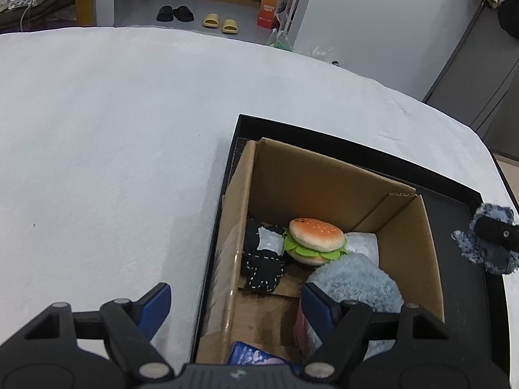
**Question:** Looking at the blue packet, would the black tray @ (473, 293) have to come closer to the camera or go farther from it to end up there?
**Answer:** closer

**Question:** quick one: does the white cloth @ (83, 146) move right or left to get to the plush hamburger?
**Answer:** right

**Question:** one word, left or right: which side of the black tray @ (473, 293) is the white cloth @ (83, 146) on in the picture?
**Answer:** left

